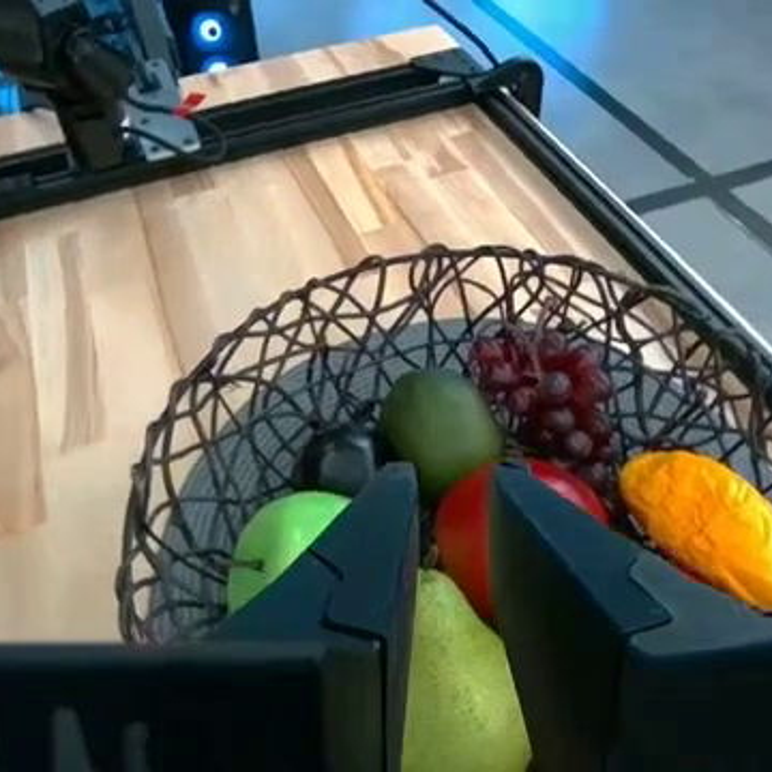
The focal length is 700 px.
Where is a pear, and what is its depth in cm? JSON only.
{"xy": [462, 719], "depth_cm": 26.5}
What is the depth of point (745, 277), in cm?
180.3
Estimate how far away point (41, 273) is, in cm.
58.6
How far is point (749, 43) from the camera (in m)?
2.629
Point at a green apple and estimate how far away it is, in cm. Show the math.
Position in the image: (290, 522)
Opposite edges: (228, 581), (323, 491)
Apparent size = sqrt((323 - 228)**2 + (581 - 491)**2) = 131 px
Physical size ~ 5.9 cm
Depth = focal length * physical size / apparent size = 700 * 5.9 / 131 = 31.5 cm
